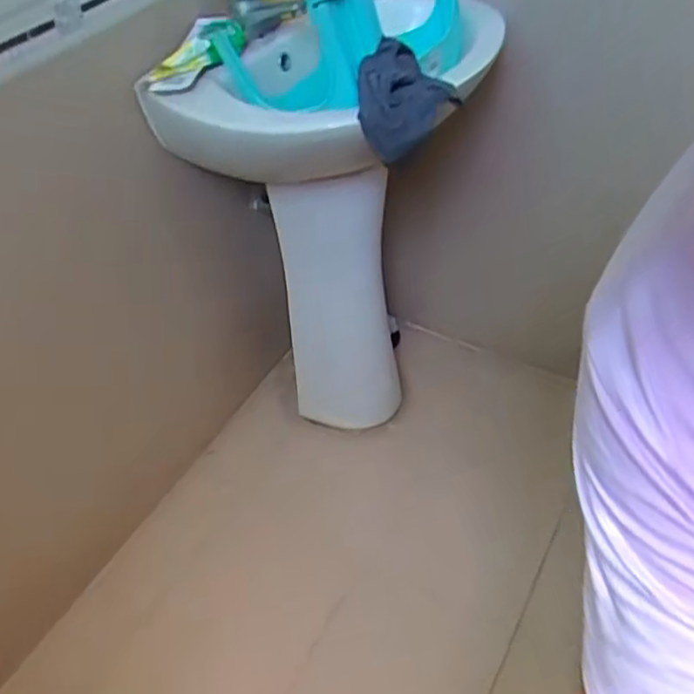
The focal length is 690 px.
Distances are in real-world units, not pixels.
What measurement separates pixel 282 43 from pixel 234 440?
84.3 cm

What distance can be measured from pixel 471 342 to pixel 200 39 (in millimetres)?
919

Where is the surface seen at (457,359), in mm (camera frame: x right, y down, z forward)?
(260, 30, 1624)

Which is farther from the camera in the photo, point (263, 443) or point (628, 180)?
point (628, 180)

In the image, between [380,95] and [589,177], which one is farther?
[589,177]

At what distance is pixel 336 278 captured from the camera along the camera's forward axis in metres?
1.46

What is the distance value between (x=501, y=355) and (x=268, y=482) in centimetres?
61.8

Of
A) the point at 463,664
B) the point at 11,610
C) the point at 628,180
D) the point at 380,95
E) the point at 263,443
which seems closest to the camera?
the point at 380,95

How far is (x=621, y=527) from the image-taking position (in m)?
0.23

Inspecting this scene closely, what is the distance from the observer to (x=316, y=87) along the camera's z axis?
101.4cm

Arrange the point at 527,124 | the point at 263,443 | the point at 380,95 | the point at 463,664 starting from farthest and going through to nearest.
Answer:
the point at 263,443
the point at 527,124
the point at 463,664
the point at 380,95

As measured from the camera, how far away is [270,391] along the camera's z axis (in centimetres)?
168.5

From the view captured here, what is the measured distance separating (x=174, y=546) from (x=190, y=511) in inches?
3.01

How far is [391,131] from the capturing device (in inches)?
32.70

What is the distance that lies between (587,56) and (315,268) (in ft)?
2.45

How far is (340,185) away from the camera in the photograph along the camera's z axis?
1126 millimetres

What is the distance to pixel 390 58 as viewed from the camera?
85.3 cm

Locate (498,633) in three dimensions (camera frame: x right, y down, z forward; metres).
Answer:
(0.274, 0.518, 1.248)

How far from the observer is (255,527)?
1.48 m

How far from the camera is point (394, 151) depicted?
0.85 meters

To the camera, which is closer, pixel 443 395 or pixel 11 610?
pixel 443 395

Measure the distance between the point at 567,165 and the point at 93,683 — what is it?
4.745 feet

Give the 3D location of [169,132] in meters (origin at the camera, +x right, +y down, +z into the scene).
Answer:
(-0.244, -0.295, 0.947)
